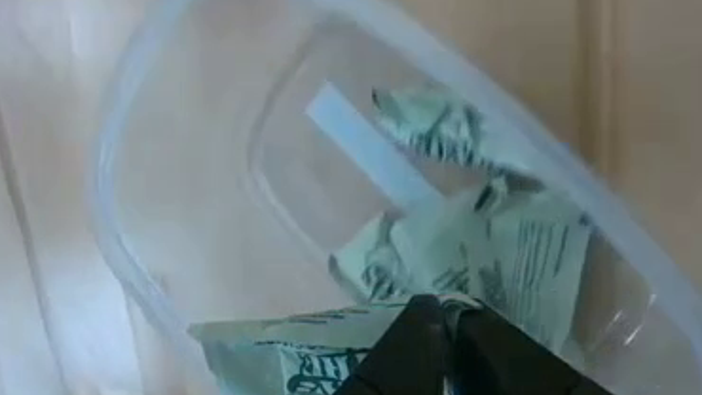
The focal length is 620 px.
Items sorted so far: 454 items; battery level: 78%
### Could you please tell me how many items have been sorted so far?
So far, 454 items have been sorted.

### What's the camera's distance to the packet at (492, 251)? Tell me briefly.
About 14.5 centimetres from the camera.

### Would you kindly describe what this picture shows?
A dark gripper is reaching into a clear plastic container that holds crumpled pale green packets with dark printing, set on a light wood-like surface.

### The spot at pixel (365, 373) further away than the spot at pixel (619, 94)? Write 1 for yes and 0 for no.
0

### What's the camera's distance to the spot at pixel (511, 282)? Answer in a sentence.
It's about 14.5 centimetres away.

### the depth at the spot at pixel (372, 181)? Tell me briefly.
About 17.2 centimetres from the camera.

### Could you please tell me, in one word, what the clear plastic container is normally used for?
Storage

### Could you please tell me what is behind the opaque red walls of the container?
The container's walls are actually clear, not opaque red.

